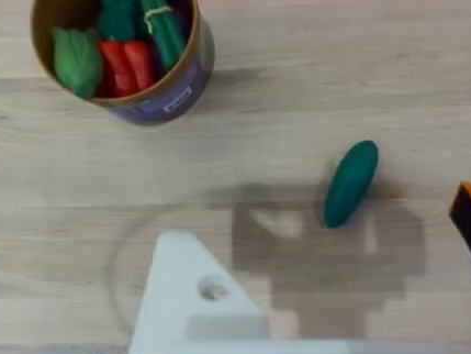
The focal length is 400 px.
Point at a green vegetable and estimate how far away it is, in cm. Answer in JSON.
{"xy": [350, 183], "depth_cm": 37.5}
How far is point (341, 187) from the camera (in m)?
0.377
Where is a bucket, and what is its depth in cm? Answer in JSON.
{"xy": [124, 55], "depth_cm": 35.2}
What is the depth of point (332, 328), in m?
0.391
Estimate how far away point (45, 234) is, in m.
0.416
